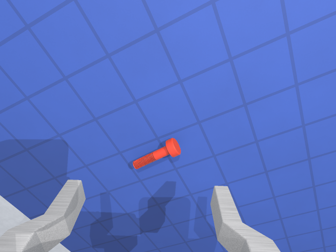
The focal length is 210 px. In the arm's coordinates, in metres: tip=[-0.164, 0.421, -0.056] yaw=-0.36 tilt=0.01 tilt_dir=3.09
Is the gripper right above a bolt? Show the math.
Bolt: at (160, 153)
Where the gripper would land: (153, 155)
Gap right in the image ≈ 0.006 m
Gap up in the image ≈ 0.002 m
Image right, in the arm's axes = (cos(yaw), sin(yaw)) = (cos(-0.36), sin(-0.36)) = (0.936, -0.352)
Image up, in the arm's axes = (-sin(yaw), cos(yaw)) = (0.352, 0.936)
Move = gap right · image right + gap up · image up = 0.006 · (0.936, -0.352) + 0.002 · (0.352, 0.936) = (0.006, 0.000) m
New position = tip + move = (-0.164, 0.421) + (0.006, 0.000) = (-0.158, 0.421) m
Distance to move = √(0.006² + 0.000²) = 0.006 m
Lined up (within 0.02 m)? 0.006 < 0.02, so yes
